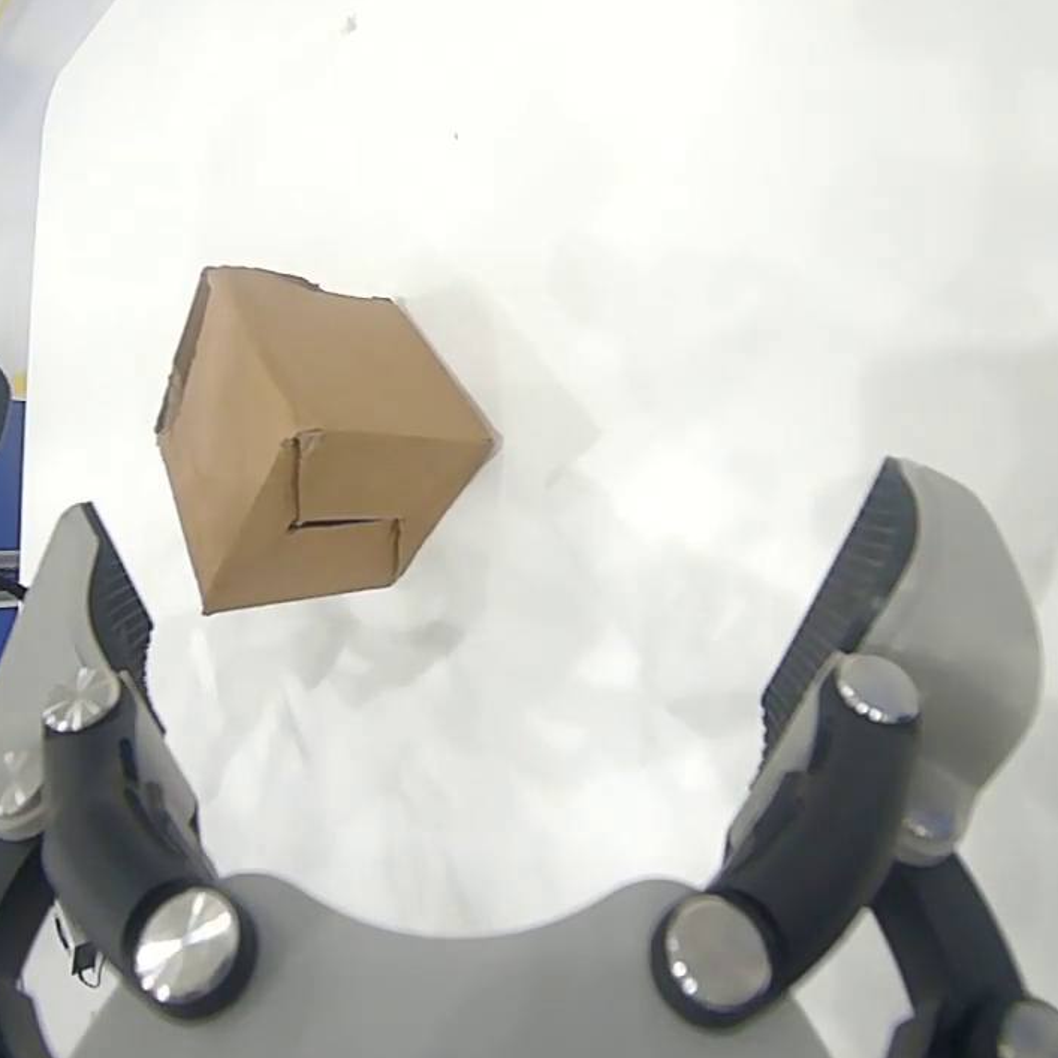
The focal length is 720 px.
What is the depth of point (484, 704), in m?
0.247
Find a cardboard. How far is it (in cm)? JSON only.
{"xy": [319, 439], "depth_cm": 19.9}
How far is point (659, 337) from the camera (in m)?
0.210
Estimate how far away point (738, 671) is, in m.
0.188
